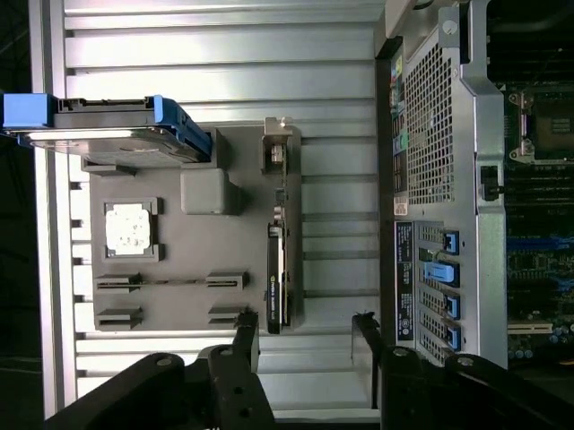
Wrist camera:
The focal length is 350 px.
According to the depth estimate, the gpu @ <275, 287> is 28.9 cm from the camera.
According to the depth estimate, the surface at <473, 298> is 20.3 cm from the camera.
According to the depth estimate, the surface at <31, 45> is 37.0 cm from the camera.
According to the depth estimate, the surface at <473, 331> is 20.4 cm from the camera.
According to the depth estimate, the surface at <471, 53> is 21.2 cm from the camera.
